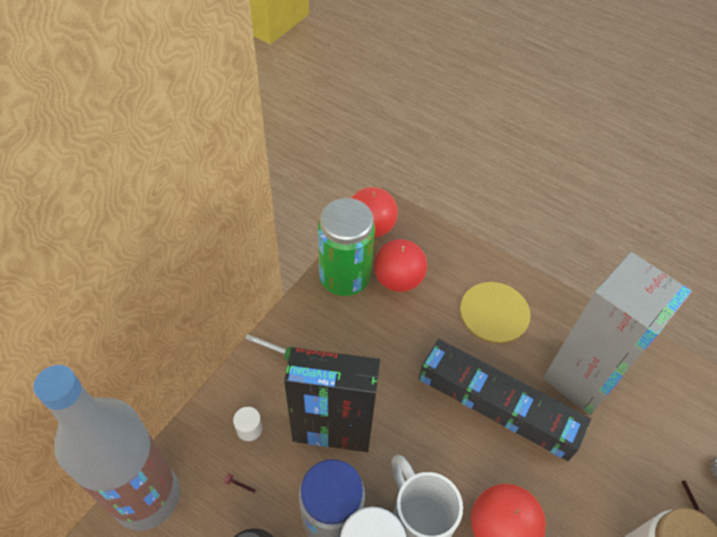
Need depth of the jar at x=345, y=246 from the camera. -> I'd say 81.8 cm.
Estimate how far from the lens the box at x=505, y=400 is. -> Close to 78.9 cm.
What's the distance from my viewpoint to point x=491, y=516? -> Point x=491, y=516 sits about 68.8 cm away.
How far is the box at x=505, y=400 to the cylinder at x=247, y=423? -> 30.4 cm
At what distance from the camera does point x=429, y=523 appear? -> I'd say 74.3 cm.
